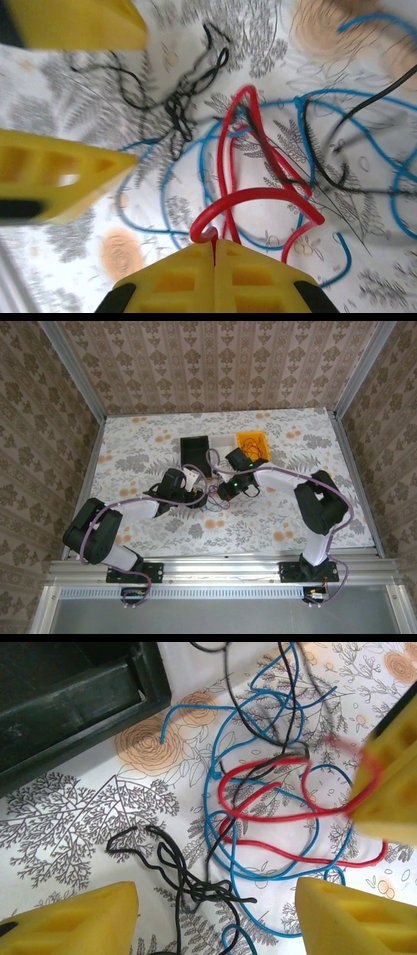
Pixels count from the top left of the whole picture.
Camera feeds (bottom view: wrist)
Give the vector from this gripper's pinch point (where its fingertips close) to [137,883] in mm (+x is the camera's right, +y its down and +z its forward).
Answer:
(-38, 7, 32)

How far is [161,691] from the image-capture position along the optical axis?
0.388ft

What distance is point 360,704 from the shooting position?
0.701 feet

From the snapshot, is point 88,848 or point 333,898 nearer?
point 333,898

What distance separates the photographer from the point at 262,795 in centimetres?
16.1

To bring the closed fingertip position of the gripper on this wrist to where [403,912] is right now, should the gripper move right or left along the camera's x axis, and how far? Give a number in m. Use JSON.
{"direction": "right", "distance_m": 0.048}

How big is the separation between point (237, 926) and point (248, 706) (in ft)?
0.461

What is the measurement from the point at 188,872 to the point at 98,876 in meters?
0.044

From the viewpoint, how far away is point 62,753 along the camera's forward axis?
0.106 m

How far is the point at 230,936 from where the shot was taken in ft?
0.427

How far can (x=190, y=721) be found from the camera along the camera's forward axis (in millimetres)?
162

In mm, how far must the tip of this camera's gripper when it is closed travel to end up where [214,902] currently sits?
44

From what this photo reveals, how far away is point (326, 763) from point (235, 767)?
0.235ft

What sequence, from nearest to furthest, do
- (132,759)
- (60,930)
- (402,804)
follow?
(60,930) < (402,804) < (132,759)

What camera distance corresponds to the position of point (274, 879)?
5.72 inches

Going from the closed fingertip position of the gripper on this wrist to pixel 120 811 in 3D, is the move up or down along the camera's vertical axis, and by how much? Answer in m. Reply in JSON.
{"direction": "up", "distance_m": 0.028}

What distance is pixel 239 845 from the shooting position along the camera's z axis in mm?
146

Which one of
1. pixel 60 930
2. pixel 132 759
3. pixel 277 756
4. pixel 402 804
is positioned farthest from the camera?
pixel 277 756

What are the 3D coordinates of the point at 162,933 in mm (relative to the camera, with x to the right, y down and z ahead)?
(-24, 65, 122)

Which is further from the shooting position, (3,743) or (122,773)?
(122,773)

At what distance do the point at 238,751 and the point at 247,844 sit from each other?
6.1cm

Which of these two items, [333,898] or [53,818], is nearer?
[333,898]

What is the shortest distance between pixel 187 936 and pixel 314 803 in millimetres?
113

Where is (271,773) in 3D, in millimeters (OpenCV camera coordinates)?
(40, -16, 167)

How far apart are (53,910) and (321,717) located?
20.4cm

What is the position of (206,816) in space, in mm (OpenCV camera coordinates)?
(-3, 10, 146)

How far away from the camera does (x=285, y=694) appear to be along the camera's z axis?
7.59 inches
